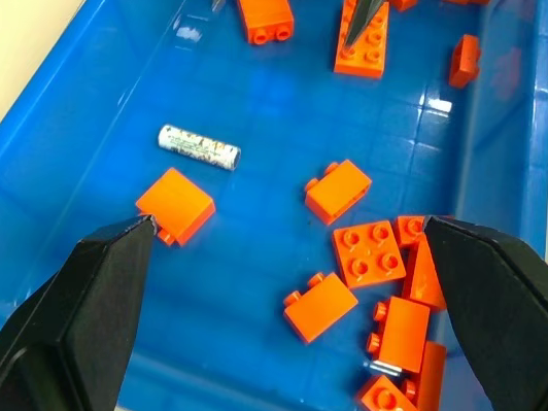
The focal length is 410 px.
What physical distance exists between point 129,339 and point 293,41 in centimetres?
22.1

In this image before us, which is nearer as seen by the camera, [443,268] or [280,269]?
[443,268]

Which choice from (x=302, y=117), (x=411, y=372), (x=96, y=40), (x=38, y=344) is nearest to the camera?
(x=38, y=344)

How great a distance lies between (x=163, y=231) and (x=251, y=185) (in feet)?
0.172

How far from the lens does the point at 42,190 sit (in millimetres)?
189

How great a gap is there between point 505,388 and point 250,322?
0.129 meters

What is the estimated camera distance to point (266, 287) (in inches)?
7.69

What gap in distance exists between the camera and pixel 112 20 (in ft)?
0.678

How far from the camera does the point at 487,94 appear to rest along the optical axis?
0.746 feet

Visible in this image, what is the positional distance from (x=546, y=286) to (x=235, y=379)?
0.143m

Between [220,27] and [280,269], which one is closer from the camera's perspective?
[280,269]

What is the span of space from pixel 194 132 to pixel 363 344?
0.464 feet

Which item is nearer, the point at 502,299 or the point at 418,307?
the point at 502,299

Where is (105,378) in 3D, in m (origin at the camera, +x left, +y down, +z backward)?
(0.030, 0.031, -0.070)

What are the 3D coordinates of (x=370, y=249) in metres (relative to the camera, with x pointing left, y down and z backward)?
(-0.046, 0.021, -0.196)

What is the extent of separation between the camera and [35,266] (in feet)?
0.627

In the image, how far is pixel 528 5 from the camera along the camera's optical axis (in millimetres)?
212

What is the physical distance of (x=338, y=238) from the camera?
198mm

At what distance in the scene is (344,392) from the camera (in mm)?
178

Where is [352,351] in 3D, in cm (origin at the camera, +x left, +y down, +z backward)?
(-3.6, 6.7, -18.5)

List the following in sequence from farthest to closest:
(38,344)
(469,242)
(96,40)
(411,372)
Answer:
(96,40)
(411,372)
(469,242)
(38,344)

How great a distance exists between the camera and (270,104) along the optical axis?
0.236 m

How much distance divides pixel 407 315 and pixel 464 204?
0.070m
